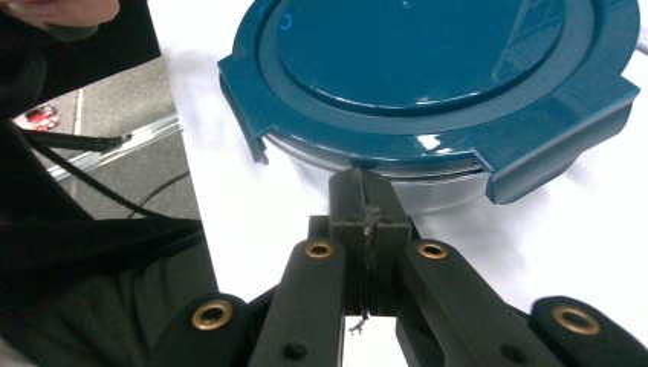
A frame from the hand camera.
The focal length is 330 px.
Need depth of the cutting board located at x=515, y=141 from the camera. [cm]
not in the image

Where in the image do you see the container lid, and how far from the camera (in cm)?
x=450, y=75, 9 centimetres

